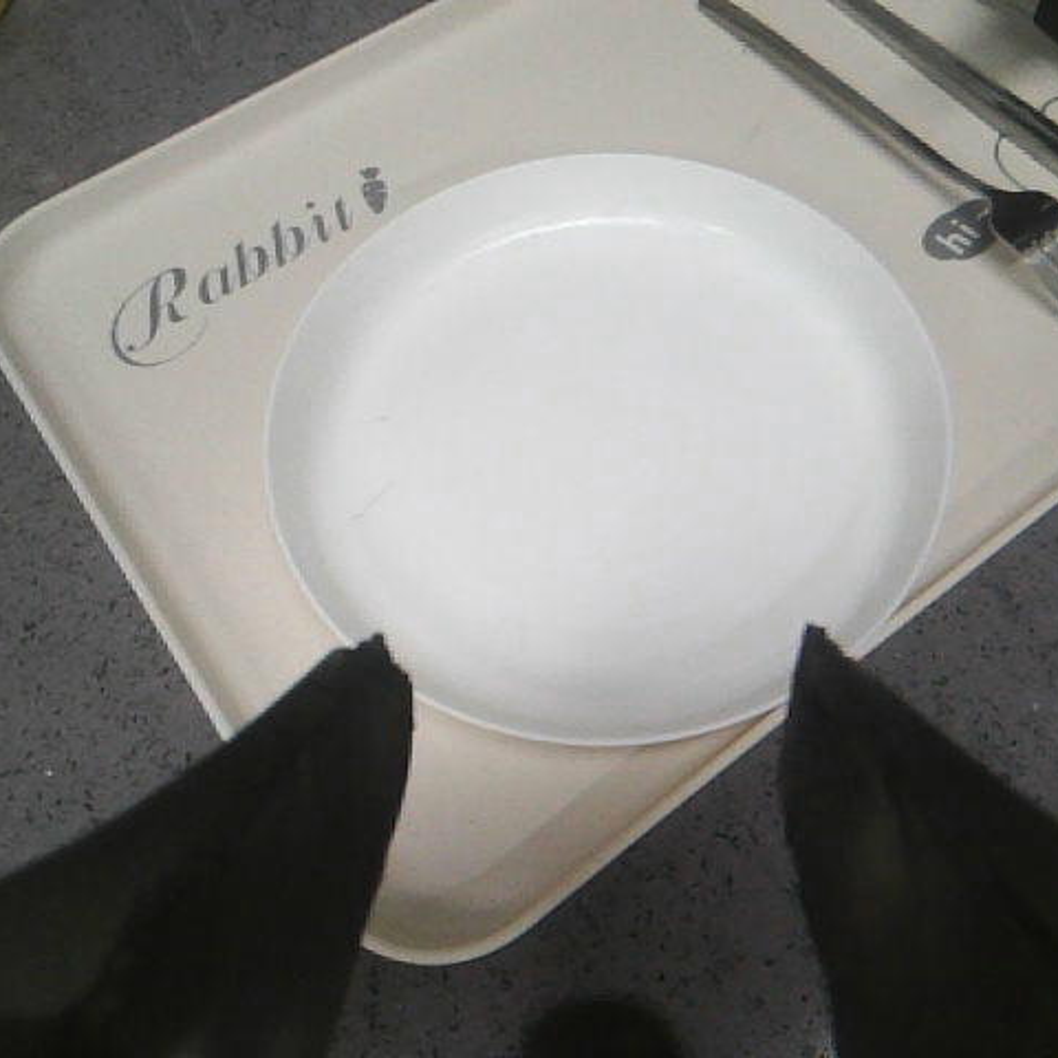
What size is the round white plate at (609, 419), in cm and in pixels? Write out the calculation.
Real size ~ 18.2 cm
Edge pixels: (270, 449), (948, 449)
Apparent size = 948 - 270 = 678 px
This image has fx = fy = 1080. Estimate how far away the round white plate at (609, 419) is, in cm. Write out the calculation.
Distance = focal length * real size / apparent size = 1080 * 18.2 / 678 = 29.0 cm
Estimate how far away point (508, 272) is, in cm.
33.7
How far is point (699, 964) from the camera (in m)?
0.244
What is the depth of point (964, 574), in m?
0.280
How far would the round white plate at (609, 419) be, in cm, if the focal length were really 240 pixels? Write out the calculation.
Distance = focal length * real size / apparent size = 240 * 18.2 / 678 = 6.4 cm
